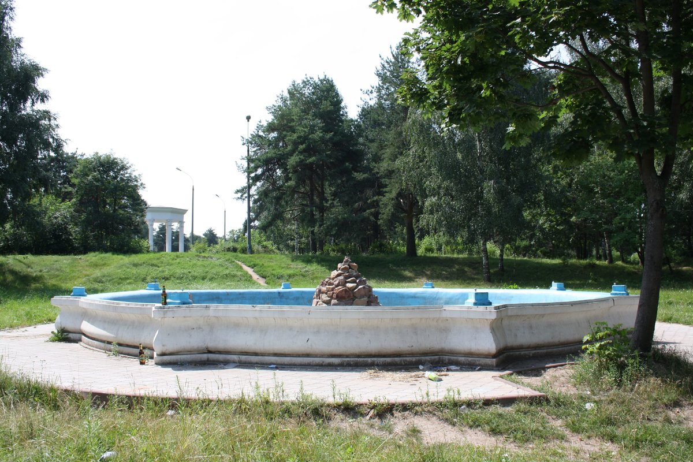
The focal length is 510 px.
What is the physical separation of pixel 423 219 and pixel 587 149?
22.9 meters

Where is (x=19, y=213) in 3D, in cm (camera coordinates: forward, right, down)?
(2825, -1820, -95)

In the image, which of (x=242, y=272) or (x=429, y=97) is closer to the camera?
(x=429, y=97)

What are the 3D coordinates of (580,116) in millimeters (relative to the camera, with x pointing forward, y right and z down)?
(6812, 3147, -1540)

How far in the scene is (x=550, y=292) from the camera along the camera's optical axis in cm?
995

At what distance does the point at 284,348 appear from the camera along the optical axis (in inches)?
269

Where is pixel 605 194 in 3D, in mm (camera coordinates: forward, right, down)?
(29766, 15207, -2153)

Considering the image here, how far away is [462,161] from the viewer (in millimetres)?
27719

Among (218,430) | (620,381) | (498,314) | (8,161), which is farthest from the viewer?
(8,161)

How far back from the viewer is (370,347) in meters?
6.70

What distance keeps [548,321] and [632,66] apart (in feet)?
12.5

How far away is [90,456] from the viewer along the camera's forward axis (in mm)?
3688

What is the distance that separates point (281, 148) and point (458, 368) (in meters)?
33.7

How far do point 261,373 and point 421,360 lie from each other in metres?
2.11

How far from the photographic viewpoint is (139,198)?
49375mm

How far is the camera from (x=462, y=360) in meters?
6.69

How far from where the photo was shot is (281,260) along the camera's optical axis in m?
36.7

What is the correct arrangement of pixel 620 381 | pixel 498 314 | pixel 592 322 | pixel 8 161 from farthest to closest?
pixel 8 161 > pixel 592 322 > pixel 498 314 > pixel 620 381

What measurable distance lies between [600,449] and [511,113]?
421cm

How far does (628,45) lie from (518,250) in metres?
38.7

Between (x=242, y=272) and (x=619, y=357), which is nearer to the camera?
(x=619, y=357)

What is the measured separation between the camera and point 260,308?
6.87 metres

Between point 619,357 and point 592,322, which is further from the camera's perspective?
point 592,322
